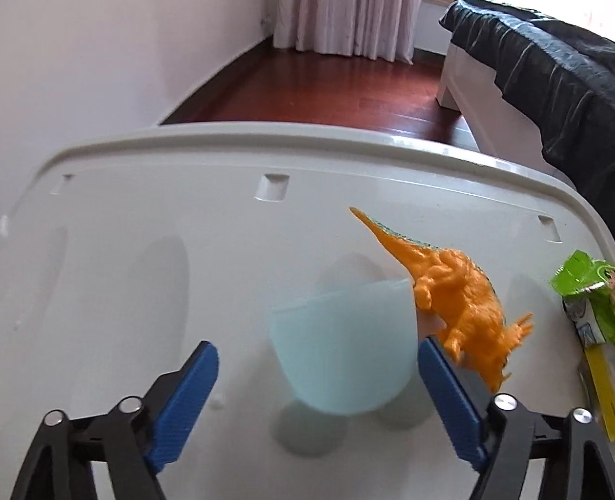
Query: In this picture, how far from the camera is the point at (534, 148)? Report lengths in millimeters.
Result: Roughly 430 mm from the viewpoint.
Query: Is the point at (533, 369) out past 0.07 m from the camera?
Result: yes
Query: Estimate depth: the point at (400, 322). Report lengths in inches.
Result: The camera is 4.0 in from the point at (400, 322).
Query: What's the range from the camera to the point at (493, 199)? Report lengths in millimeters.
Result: Somewhere near 209 mm.
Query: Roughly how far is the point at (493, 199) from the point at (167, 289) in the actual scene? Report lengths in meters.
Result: It comes to 0.245 m.
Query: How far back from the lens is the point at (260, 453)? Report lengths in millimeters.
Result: It's roughly 110 mm from the lens.
